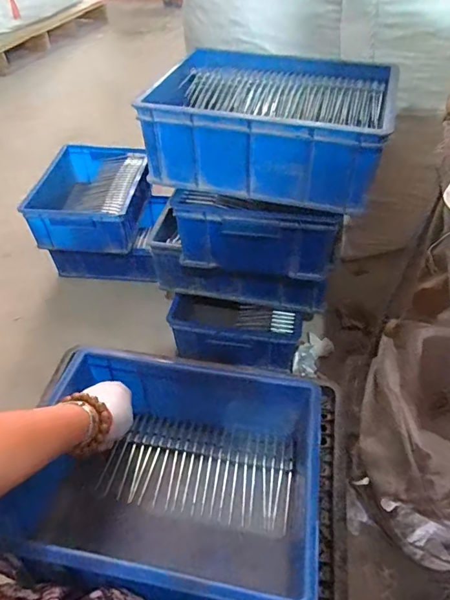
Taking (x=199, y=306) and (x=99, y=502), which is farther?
(x=199, y=306)

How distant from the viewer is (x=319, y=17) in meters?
0.861

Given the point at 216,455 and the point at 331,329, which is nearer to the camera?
the point at 216,455

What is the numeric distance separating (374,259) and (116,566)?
1.031m

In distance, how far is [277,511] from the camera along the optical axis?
0.550 metres

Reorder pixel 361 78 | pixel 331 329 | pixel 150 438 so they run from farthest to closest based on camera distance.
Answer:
pixel 331 329
pixel 361 78
pixel 150 438

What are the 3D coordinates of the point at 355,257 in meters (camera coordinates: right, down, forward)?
(0.374, -0.122, 1.219)

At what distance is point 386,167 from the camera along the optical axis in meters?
1.066

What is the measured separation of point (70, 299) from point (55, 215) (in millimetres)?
243

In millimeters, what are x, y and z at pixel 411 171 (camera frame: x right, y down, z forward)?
(459, -317, 1044)

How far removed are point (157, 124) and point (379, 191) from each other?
0.661 meters

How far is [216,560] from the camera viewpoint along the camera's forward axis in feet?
1.630

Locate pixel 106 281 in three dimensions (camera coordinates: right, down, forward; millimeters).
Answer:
(-333, -52, 1193)

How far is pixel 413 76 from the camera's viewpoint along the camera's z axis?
0.878m

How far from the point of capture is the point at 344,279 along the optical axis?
125.2cm

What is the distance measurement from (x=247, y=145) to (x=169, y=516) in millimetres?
545

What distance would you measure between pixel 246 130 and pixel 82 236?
0.590 metres

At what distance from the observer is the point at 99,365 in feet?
1.946

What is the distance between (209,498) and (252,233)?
42.3 centimetres

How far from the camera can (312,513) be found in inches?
17.19

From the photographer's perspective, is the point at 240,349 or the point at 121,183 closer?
the point at 240,349

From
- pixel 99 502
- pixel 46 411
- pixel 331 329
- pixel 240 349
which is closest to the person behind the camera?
pixel 46 411

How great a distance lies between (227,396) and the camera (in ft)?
1.988
